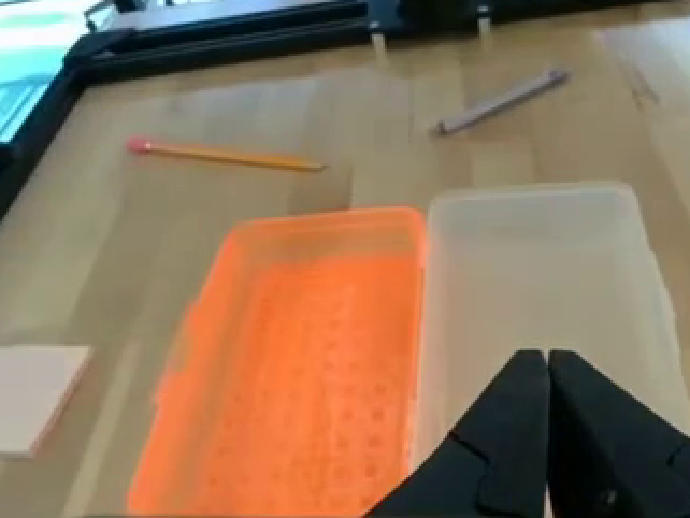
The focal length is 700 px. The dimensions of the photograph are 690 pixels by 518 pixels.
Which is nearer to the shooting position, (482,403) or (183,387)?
(482,403)

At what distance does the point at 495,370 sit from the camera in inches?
15.06

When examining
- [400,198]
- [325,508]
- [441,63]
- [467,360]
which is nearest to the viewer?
[325,508]

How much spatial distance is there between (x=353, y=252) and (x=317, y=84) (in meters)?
0.26

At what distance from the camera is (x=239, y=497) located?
0.37m

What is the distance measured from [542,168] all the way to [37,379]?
1.199ft

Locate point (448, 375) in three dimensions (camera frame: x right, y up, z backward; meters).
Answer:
(0.059, -0.065, -0.389)

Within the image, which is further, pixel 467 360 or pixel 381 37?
pixel 381 37

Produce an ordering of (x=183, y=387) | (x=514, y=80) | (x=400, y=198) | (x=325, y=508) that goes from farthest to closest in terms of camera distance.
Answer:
(x=514, y=80) > (x=400, y=198) > (x=183, y=387) > (x=325, y=508)

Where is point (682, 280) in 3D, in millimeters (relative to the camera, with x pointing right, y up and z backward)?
(206, -13, -398)

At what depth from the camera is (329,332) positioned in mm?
437

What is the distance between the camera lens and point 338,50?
72.2 cm

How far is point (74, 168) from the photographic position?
0.66 metres

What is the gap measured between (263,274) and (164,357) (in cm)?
8.0

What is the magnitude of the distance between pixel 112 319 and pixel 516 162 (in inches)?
12.03

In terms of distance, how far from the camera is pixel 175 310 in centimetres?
49.2

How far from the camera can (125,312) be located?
0.50 m

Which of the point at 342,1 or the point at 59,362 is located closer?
the point at 59,362

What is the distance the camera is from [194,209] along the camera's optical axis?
573mm

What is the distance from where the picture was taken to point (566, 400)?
0.08m

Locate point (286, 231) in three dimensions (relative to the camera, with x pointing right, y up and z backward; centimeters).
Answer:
(-3.6, 1.8, -48.2)

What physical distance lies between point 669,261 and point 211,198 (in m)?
0.35

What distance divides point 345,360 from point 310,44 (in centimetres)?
42.1
